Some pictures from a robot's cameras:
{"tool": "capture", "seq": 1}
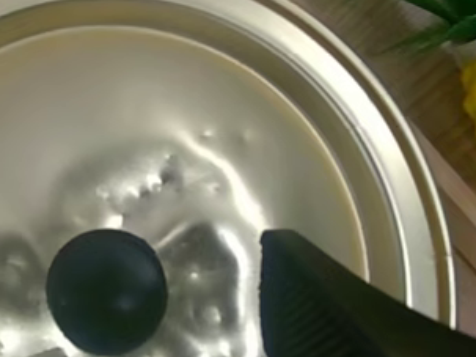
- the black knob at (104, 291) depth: 11.9 cm
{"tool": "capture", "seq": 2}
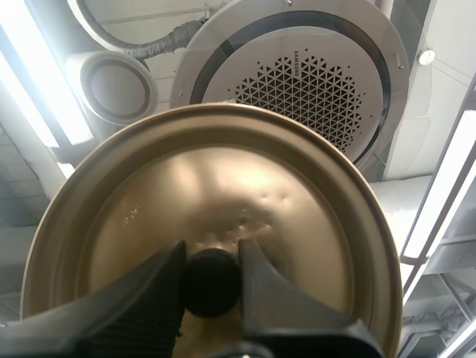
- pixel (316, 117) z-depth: 113.3 cm
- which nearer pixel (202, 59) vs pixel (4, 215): Pixel (202, 59)
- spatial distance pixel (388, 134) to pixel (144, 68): 103.4 cm
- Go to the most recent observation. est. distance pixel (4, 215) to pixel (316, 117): 286.4 cm
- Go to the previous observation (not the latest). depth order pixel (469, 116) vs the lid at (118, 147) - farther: Pixel (469, 116)
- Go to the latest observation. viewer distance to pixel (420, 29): 132.9 cm
